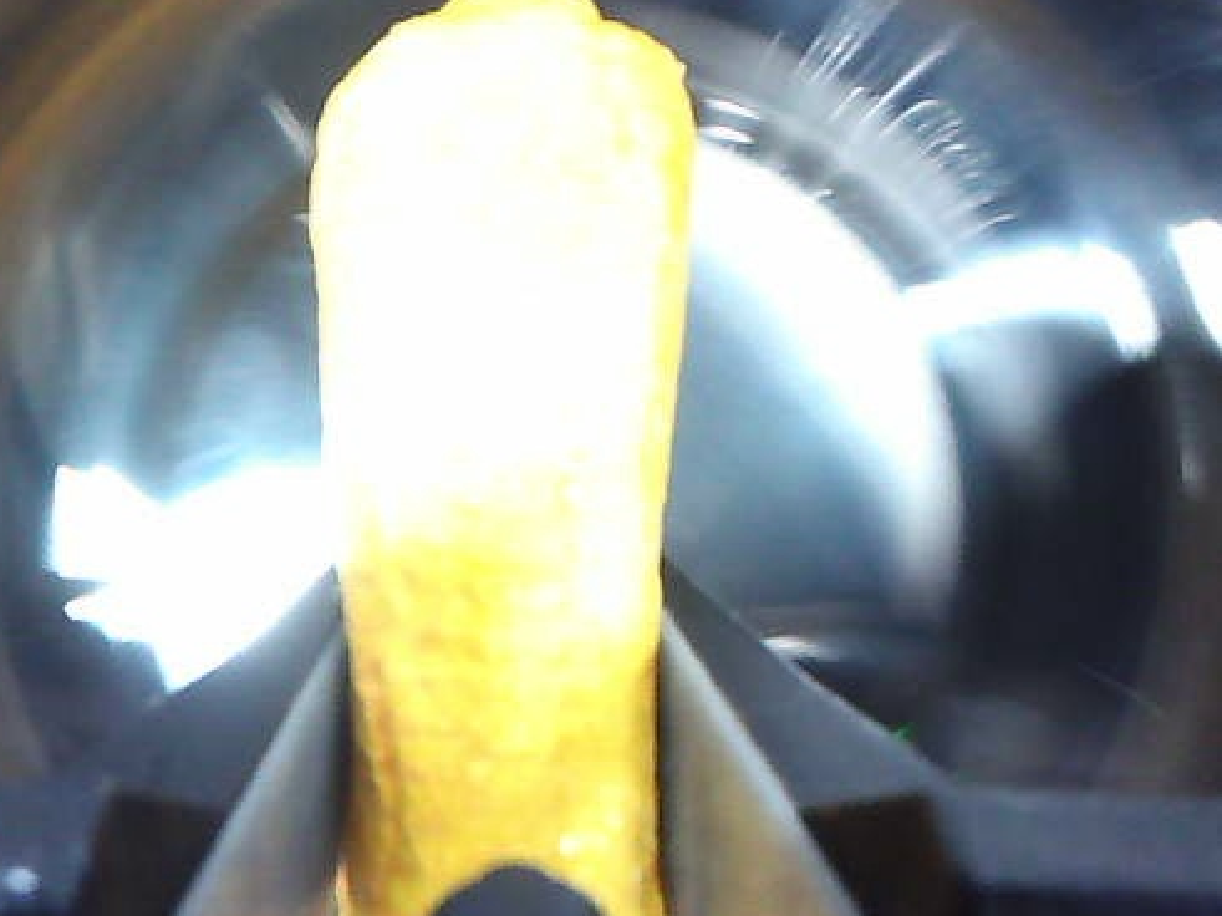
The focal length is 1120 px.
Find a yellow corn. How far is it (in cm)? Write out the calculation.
Pixel: (503, 339)
Edge pixels: (327, 470), (668, 470)
Size in the image = 668 - 327 = 341 px
Actual size: about 3.2 cm
Distance = focal length * actual size / size in the image = 1120 * 3.2 / 341 = 10.5 cm
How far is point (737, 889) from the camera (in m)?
0.088
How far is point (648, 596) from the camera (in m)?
0.105
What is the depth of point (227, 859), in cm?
8.0
